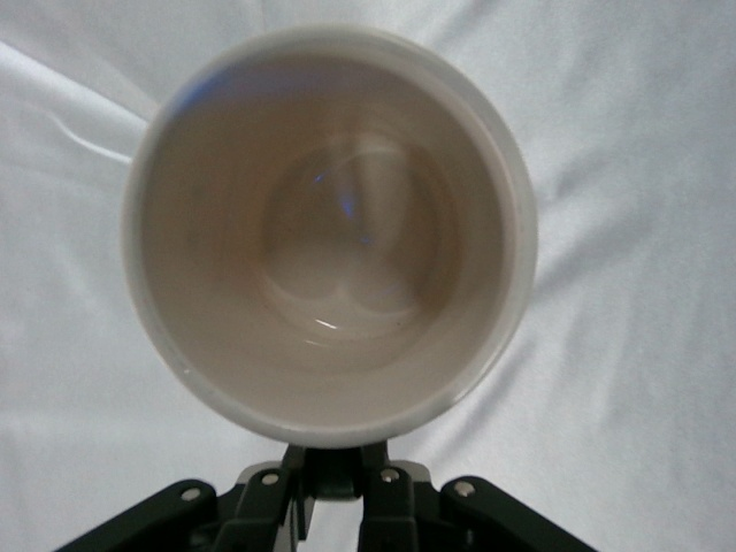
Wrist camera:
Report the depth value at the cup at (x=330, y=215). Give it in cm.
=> Its depth is about 18.2 cm.
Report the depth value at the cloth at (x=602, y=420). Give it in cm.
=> Its depth is about 25.2 cm.
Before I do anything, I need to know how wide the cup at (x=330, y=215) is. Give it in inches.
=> Approximately 4.2 in.
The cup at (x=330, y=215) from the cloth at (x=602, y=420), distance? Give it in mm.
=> About 196 mm, straight-line.
